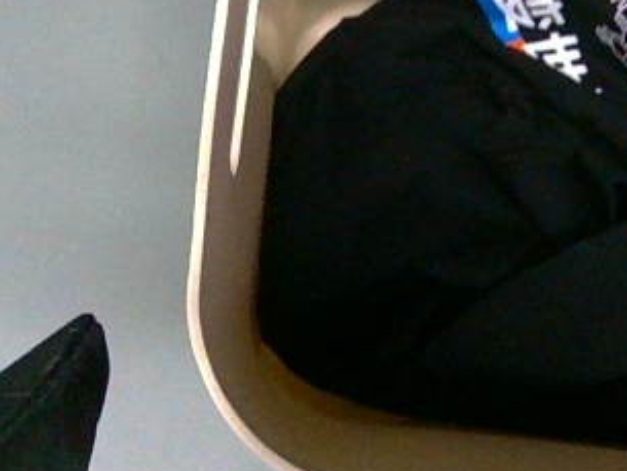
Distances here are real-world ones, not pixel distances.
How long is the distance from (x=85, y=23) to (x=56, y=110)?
0.171 feet

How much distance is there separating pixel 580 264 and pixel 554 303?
2.2 cm

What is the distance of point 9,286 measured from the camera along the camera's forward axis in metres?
0.427

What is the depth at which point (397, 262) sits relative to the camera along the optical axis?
1.199 feet

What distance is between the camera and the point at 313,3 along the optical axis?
0.417 m

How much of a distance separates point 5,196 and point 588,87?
1.013 ft

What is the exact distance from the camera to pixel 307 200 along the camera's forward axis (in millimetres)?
366

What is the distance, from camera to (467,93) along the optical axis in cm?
39.3

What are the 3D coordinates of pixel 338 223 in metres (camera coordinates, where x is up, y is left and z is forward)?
(0.006, -0.011, 0.365)

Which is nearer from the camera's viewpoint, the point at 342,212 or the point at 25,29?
the point at 342,212

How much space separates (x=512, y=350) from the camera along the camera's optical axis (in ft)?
1.132

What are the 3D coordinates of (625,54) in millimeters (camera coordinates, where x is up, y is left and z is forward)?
(90, -156, 399)

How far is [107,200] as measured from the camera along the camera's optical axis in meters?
0.437

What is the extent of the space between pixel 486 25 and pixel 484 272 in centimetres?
13.0

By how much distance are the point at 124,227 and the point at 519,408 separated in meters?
0.219

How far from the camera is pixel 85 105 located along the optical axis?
44.7cm

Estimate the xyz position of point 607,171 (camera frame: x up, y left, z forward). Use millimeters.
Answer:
(28, -130, 355)

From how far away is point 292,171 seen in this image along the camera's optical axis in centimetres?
36.8

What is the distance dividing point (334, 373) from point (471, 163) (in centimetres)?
11.8

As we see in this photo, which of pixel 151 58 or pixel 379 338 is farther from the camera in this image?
pixel 151 58

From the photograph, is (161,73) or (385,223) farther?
(161,73)
